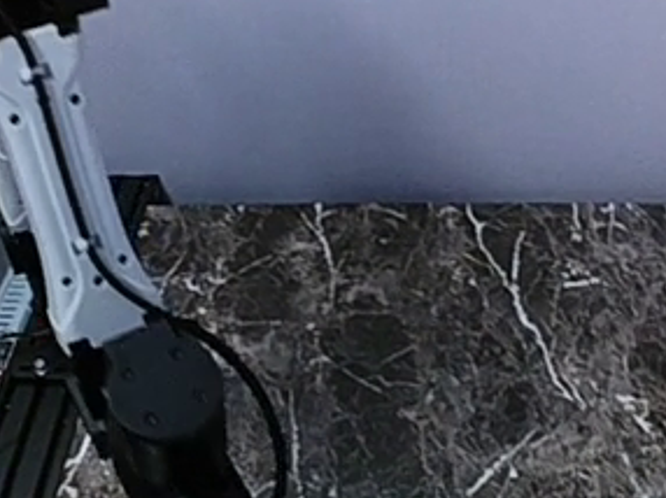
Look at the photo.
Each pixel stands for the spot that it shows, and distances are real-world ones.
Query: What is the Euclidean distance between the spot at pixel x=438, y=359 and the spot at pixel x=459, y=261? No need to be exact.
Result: 0.13 m
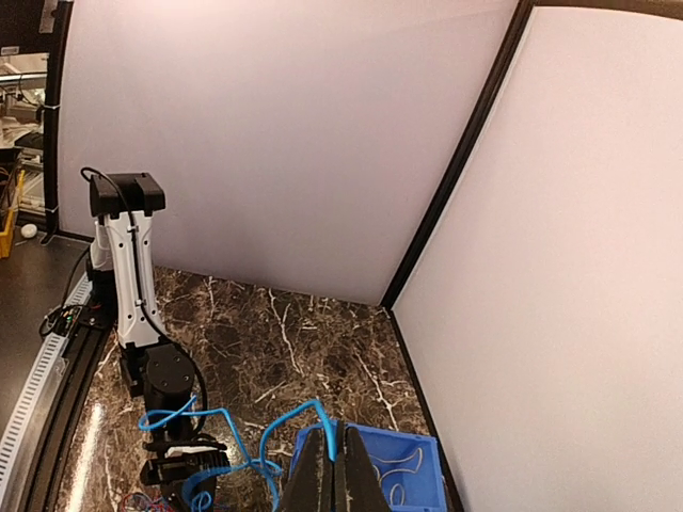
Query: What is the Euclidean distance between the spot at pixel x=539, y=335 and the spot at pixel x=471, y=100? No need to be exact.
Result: 0.59 m
